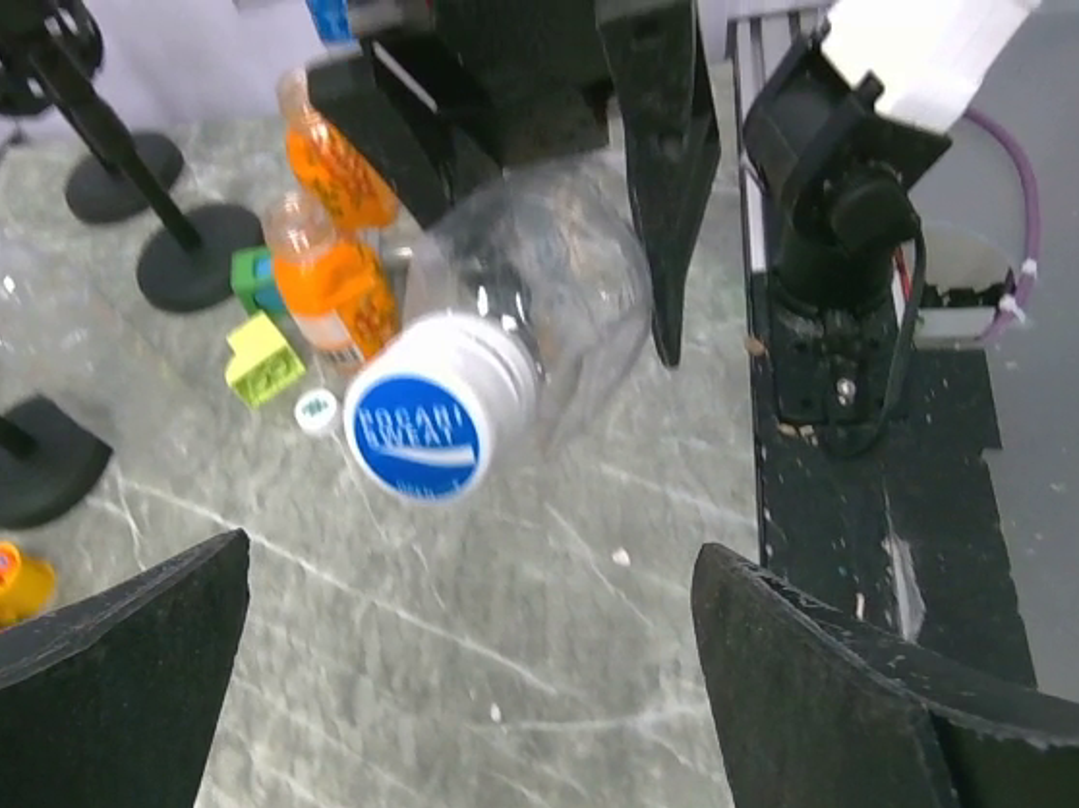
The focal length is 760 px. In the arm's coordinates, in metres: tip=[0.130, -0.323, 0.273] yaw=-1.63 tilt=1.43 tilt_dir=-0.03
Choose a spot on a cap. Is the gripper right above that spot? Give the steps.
Cap: at (420, 432)
Where the gripper would land: (601, 778)
Gap right in the picture ≈ -0.003 m
Gap up in the picture ≈ 0.013 m
Picture right, in the arm's axes = (cos(yaw), sin(yaw)) = (cos(-1.63), sin(-1.63)) = (-0.059, -0.998)
Picture up, in the arm's axes = (-sin(yaw), cos(yaw)) = (0.998, -0.059)
Move = gap right × picture right + gap up × picture up = -0.003 × (-0.059, -0.998) + 0.013 × (0.998, -0.059) = (0.013, 0.002) m
Target = tip + move = (0.130, -0.323) + (0.013, 0.002) = (0.143, -0.321) m
Length of the move = √(0.013² + 0.002²) = 0.013 m
Lined up (within 0.02 m)? 0.013 < 0.02, so yes
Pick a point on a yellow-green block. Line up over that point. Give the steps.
Yellow-green block: at (262, 356)
Where the gripper would land: (601, 778)
Gap right in the picture ≈ -0.207 m
Gap up in the picture ≈ 0.260 m
Picture right, in the arm's axes = (cos(yaw), sin(yaw)) = (cos(-1.63), sin(-1.63)) = (-0.059, -0.998)
Picture up, in the arm's axes = (-sin(yaw), cos(yaw)) = (0.998, -0.059)
Move = gap right × picture right + gap up × picture up = -0.207 × (-0.059, -0.998) + 0.260 × (0.998, -0.059) = (0.272, 0.191) m
Target = tip + move = (0.130, -0.323) + (0.272, 0.191) = (0.402, -0.132) m
Length of the move = √(0.272² + 0.191²) = 0.332 m
Already lined up (within 0.02 m)? 0.332 ≥ 0.02, so no
